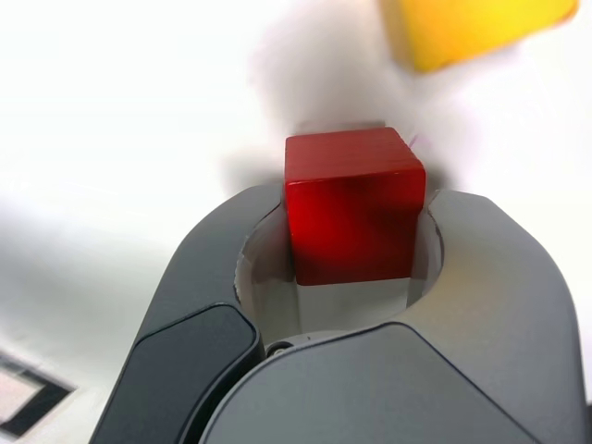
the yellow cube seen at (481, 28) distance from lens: 9.1 centimeters
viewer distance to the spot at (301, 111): 14.4 centimeters
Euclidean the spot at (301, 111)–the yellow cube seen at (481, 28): 7.0 centimeters
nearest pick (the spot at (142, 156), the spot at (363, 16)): The spot at (363, 16)
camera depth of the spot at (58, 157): 16.1 centimeters
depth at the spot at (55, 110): 15.0 centimeters
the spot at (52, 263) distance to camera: 19.5 centimeters
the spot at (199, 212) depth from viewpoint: 17.2 centimeters
